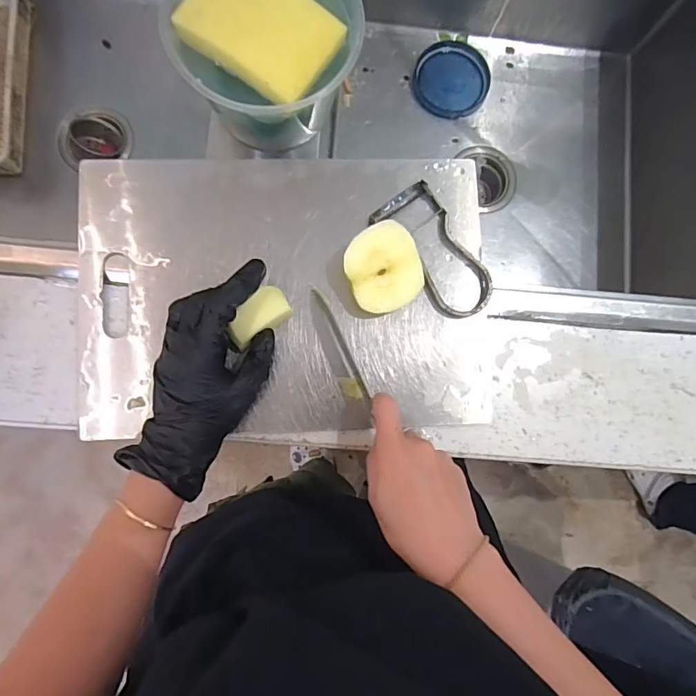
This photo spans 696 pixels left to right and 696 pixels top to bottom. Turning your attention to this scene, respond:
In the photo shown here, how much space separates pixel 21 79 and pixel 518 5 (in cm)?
73.7

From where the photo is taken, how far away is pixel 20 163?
0.676 metres

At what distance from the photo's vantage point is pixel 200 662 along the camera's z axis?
0.711ft

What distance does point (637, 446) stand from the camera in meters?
0.403

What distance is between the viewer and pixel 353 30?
0.352 metres

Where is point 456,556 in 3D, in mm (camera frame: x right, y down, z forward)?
(67, 129, 293)

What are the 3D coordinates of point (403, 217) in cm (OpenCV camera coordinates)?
(4.8, -11.2, 40.6)

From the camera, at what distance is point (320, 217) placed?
15.90 inches

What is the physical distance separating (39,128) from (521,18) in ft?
2.485

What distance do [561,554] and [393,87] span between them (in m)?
1.087

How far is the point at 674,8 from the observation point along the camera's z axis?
0.656 m

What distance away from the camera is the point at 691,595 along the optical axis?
3.642 ft

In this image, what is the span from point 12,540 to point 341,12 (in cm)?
128.3

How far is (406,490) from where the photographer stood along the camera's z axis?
313 mm

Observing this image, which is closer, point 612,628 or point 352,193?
point 352,193

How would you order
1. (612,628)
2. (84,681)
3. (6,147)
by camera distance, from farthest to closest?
(612,628)
(6,147)
(84,681)

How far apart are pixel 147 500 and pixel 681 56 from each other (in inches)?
33.45

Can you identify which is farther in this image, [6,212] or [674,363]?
[6,212]

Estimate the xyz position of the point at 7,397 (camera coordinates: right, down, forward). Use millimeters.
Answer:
(-268, 39, 373)

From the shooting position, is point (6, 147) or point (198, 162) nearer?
point (198, 162)

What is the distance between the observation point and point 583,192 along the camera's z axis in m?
0.729

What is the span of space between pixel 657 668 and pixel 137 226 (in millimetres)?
1023

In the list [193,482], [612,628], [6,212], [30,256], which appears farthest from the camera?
[612,628]
